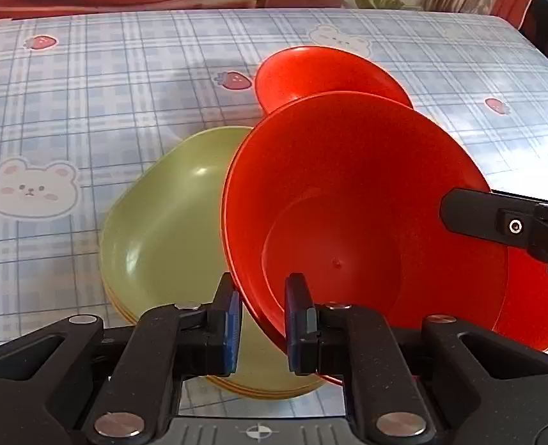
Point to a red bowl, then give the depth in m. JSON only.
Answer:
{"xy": [351, 198], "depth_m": 0.201}

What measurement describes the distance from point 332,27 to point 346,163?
12.08 inches

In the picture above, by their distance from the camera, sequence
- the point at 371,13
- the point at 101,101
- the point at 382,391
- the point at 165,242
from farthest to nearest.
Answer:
the point at 371,13, the point at 101,101, the point at 165,242, the point at 382,391

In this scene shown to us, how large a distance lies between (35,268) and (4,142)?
4.05 inches

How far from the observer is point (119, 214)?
230 mm

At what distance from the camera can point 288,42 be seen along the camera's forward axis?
0.41 m

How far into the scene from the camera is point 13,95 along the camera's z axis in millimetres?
313

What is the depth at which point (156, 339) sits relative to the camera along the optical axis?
8.6 cm

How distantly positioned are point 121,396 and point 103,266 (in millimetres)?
154

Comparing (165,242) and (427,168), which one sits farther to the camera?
(165,242)

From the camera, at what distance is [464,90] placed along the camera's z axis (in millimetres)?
427

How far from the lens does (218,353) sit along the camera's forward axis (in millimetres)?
97

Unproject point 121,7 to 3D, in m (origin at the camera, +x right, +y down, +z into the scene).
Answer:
(-0.174, -0.242, 0.489)

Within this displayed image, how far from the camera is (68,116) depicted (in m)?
0.31

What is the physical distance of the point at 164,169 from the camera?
0.833ft

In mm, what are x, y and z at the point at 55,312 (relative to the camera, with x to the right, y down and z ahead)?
(-114, 50, 234)

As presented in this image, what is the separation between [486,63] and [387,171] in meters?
0.36

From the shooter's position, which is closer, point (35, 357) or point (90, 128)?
point (35, 357)
